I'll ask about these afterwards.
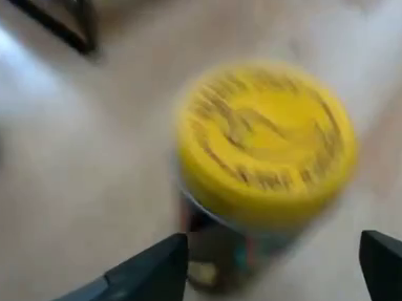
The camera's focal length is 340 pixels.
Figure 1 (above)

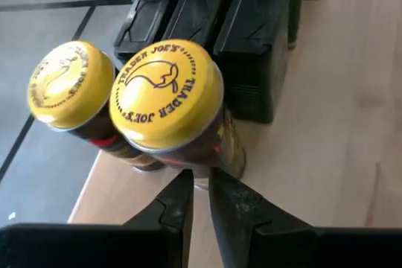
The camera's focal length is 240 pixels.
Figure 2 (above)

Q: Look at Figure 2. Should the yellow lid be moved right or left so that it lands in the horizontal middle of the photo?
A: right
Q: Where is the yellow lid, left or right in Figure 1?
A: right
